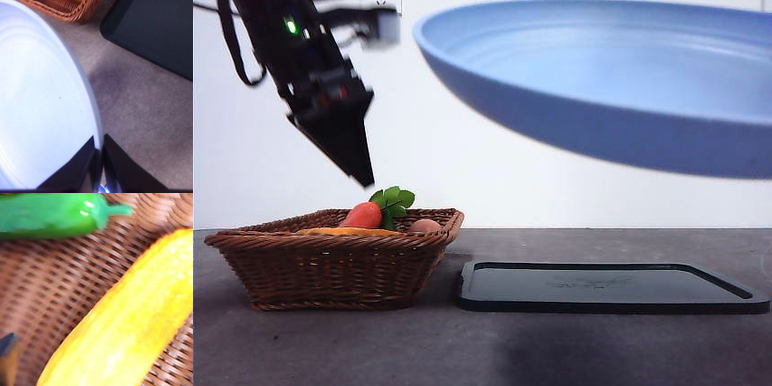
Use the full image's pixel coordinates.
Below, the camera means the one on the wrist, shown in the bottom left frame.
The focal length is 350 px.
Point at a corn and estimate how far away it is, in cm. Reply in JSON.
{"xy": [126, 333], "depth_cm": 18.4}
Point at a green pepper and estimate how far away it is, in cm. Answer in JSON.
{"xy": [6, 214], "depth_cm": 22.2}
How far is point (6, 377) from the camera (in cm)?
11.1
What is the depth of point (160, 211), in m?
0.21
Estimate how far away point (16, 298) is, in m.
0.24
